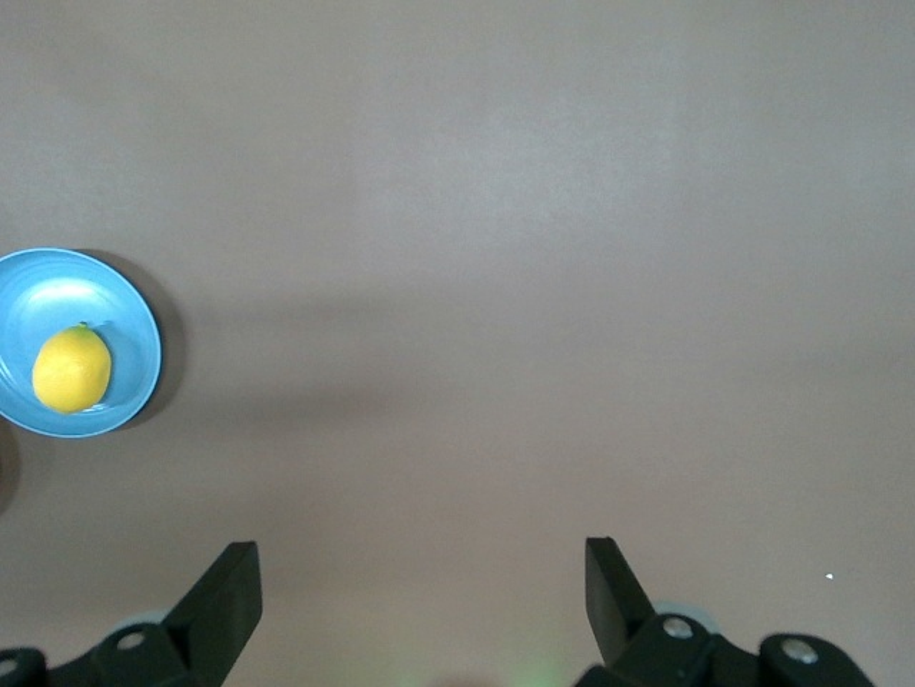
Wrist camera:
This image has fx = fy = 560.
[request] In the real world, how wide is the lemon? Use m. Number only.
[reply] 0.079
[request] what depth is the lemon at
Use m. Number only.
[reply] 0.530
